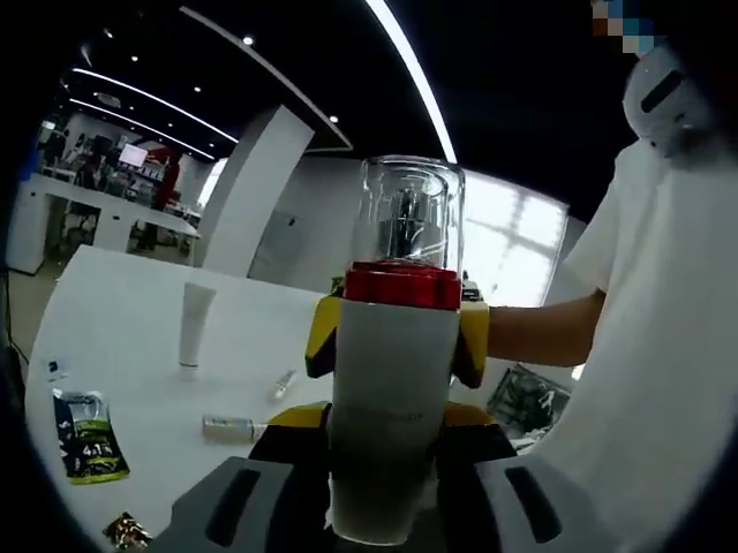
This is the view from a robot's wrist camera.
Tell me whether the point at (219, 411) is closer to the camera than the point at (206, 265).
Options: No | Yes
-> Yes
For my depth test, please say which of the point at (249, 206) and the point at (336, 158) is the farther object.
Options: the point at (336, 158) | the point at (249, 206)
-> the point at (336, 158)
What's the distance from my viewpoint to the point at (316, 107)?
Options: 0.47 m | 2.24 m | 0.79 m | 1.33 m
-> 2.24 m
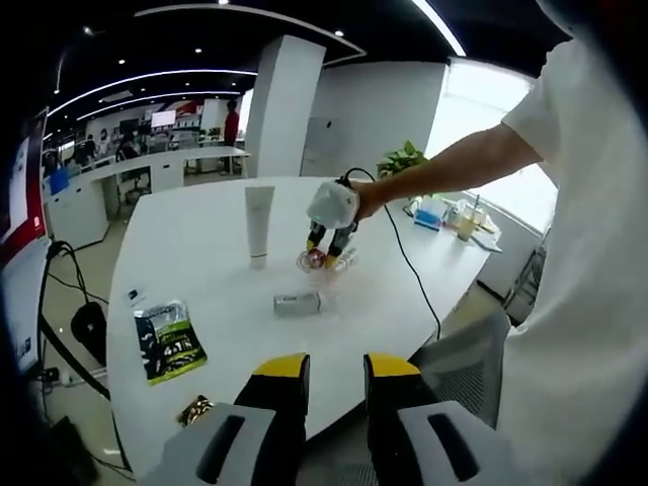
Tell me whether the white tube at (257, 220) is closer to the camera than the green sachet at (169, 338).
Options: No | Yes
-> No
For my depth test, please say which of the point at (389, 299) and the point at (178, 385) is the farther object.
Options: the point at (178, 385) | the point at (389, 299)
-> the point at (389, 299)
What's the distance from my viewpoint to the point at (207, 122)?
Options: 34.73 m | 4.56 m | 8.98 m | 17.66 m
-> 4.56 m
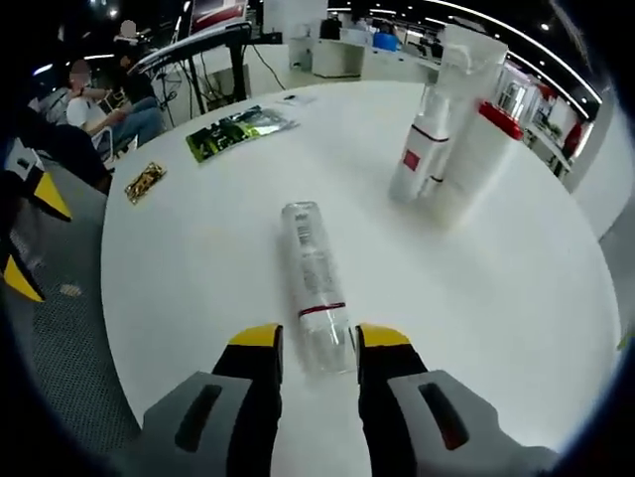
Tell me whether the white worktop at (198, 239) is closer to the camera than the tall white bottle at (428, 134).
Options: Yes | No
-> No
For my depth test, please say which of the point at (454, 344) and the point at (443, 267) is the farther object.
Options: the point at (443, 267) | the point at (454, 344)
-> the point at (443, 267)
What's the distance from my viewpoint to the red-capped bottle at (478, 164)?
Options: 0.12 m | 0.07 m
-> 0.12 m
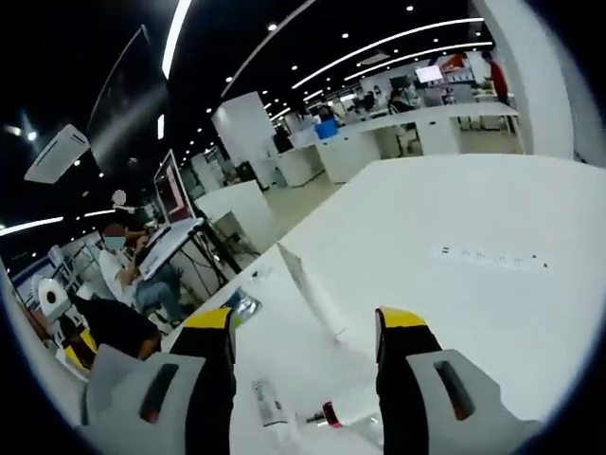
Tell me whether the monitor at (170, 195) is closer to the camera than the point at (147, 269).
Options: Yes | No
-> No
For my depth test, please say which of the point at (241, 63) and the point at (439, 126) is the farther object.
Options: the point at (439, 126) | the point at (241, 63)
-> the point at (241, 63)
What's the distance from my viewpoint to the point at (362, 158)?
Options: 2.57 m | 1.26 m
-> 2.57 m
